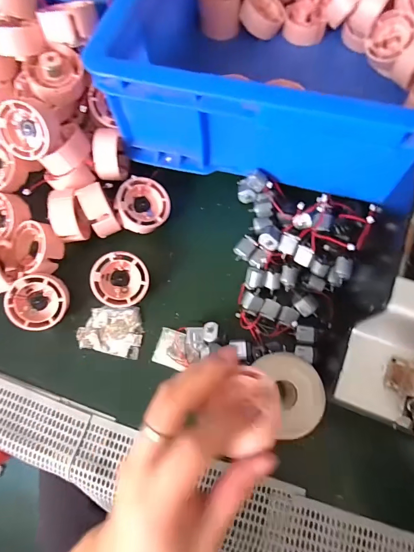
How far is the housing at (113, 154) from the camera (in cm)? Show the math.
Edge pixels: (110, 128), (110, 181)
Physical size ≈ 5.7 cm
Size in pixels = 181 − 128 = 53 px
Focal length ≈ 360 px
Depth = focal length × physical size ÷ size in pixels = 360 × 5.7 ÷ 53 = 38.7 cm
